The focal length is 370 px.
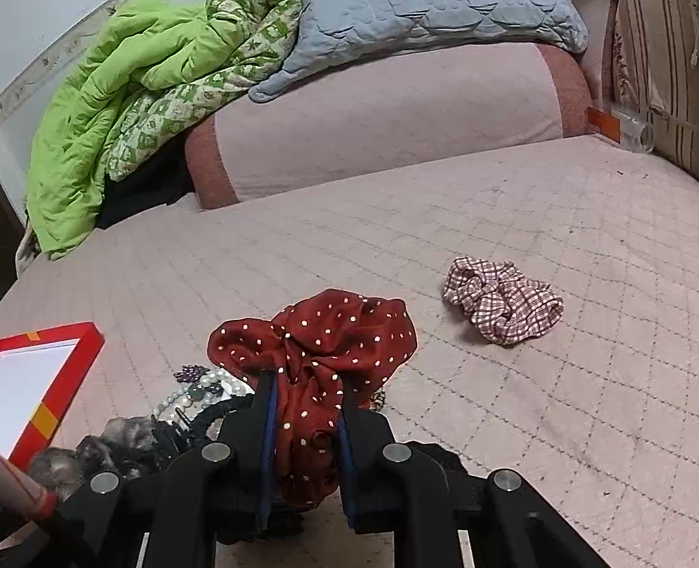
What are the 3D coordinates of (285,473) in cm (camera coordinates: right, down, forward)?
(-1.9, 5.9, 10.2)

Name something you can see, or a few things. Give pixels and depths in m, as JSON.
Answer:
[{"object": "red dotted scrunchie", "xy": [318, 346], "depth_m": 0.129}, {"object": "checked scrunchie", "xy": [502, 299], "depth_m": 0.242}]

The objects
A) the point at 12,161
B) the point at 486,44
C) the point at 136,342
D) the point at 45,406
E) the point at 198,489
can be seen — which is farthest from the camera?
the point at 12,161

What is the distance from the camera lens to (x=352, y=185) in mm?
549

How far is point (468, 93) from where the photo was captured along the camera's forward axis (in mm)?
537

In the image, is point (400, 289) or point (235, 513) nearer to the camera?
point (235, 513)

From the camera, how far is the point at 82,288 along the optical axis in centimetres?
48.6

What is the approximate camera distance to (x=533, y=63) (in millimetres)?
512

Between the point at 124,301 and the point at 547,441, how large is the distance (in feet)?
1.595

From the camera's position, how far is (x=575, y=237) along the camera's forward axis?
1.046 ft

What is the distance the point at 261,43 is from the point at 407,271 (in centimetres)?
49.0

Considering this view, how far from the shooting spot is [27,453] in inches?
7.88

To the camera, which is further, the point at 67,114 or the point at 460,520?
the point at 67,114

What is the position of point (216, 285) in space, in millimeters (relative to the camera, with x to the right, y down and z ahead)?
(-150, 2, 396)

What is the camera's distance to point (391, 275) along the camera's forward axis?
346 millimetres

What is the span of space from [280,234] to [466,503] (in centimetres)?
43.1

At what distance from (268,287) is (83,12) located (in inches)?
40.54

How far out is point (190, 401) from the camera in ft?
0.850
